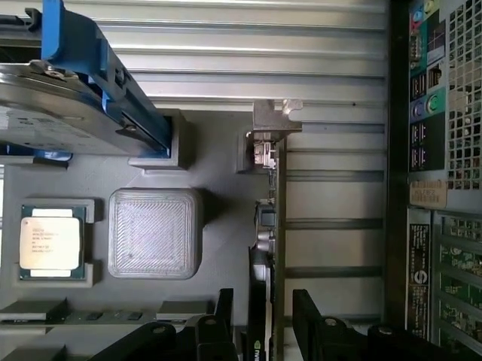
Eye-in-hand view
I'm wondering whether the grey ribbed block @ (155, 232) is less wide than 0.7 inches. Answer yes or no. no
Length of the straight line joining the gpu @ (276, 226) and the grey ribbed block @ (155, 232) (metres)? approximately 0.079 metres
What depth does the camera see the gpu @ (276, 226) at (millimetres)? approximately 156 millimetres
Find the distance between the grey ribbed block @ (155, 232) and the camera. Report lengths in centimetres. approximately 9.1 centimetres
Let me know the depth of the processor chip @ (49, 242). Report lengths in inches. approximately 8.3 inches
